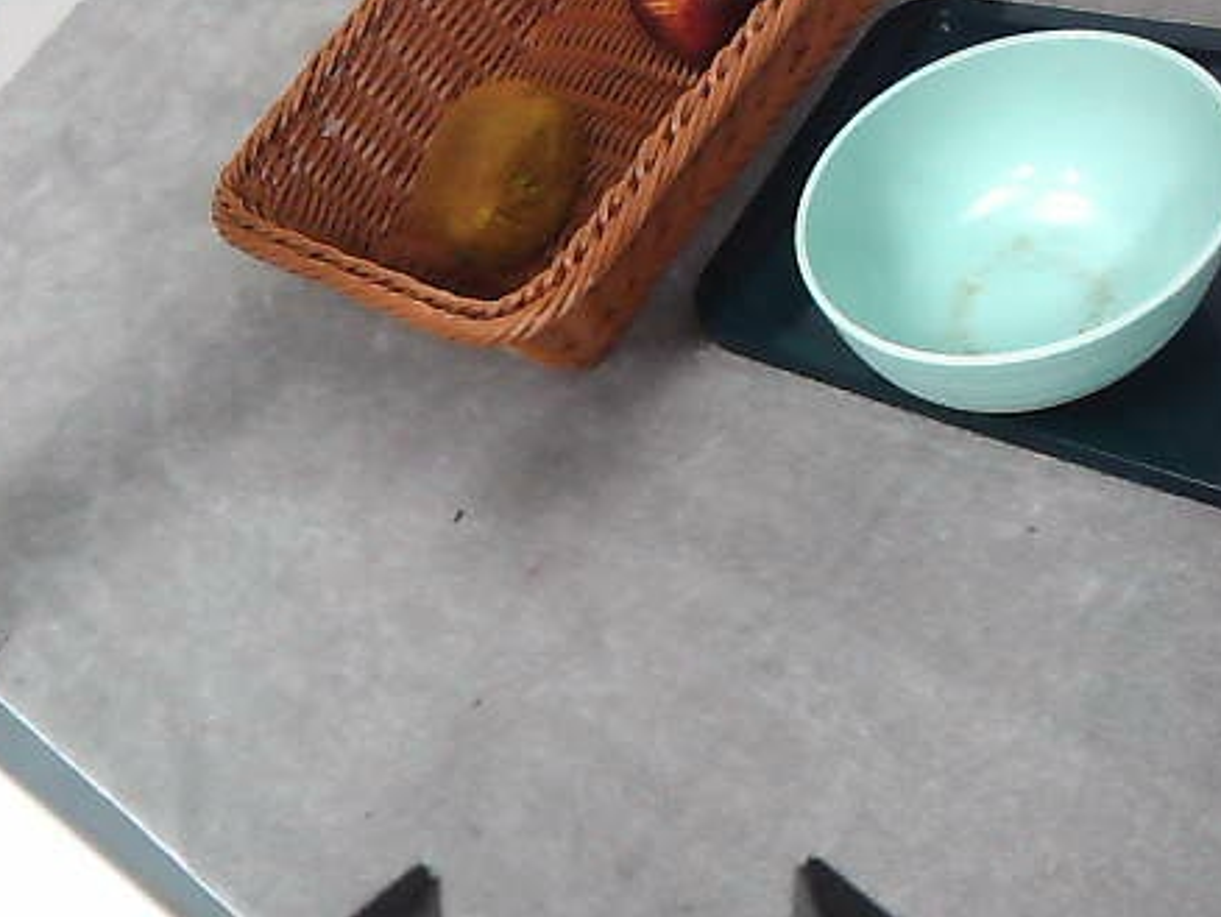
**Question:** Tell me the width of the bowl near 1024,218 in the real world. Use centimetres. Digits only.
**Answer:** 11.8

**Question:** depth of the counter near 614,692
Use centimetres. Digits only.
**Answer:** 39.1

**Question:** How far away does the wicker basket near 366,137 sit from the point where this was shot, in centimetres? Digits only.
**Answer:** 52.2

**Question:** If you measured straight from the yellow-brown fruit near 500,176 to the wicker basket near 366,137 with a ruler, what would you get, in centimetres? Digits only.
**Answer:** 10.5

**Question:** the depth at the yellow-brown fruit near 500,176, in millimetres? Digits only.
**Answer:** 448

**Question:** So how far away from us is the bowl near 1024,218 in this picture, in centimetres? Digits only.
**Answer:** 40.2

